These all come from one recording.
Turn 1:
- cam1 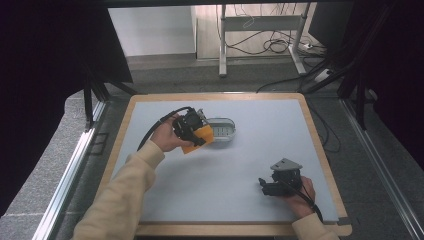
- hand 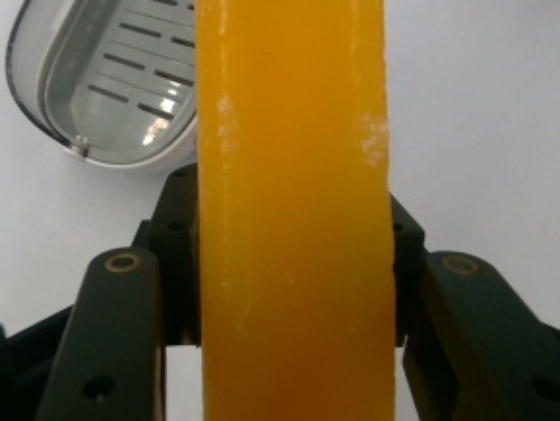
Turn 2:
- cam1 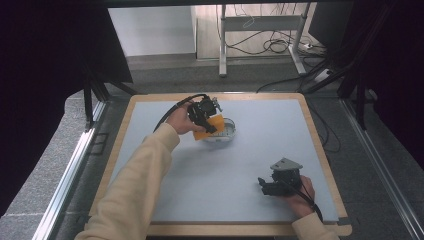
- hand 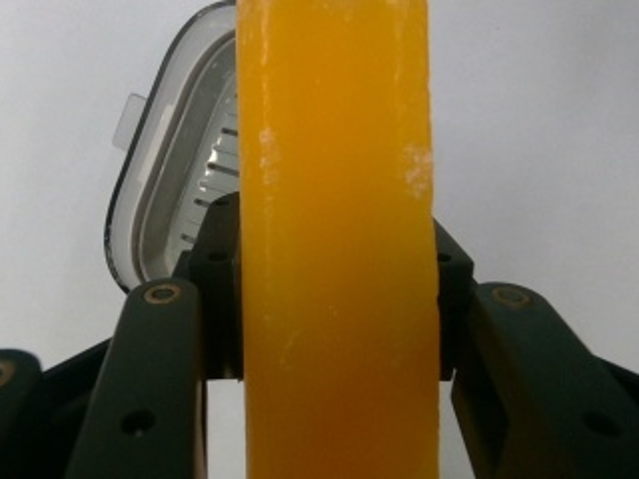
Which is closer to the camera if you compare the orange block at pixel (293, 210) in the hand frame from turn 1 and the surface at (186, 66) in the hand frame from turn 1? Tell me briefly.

Should be the orange block at pixel (293, 210) in the hand frame from turn 1.

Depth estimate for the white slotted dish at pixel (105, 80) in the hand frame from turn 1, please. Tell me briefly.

Its depth is about 0.187 m.

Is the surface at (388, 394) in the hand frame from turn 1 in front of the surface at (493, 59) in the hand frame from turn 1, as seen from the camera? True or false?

true

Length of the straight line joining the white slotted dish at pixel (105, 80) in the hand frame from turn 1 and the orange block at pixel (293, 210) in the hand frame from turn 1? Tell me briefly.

approx 0.154 m

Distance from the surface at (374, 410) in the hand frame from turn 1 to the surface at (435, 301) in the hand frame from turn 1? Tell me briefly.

Straight line: 0.021 m.

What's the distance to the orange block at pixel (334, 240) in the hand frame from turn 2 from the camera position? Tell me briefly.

0.072 m, roughly.

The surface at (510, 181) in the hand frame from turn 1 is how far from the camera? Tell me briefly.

Roughly 0.211 m.

